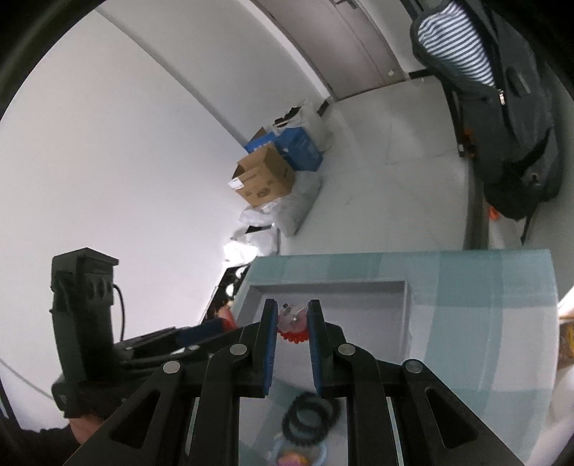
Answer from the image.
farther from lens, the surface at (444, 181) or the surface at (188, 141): the surface at (188, 141)
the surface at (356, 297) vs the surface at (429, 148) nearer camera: the surface at (356, 297)
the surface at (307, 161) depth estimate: 124.8 centimetres
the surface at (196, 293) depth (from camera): 103.0 centimetres
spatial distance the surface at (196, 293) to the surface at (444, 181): 124.7 centimetres
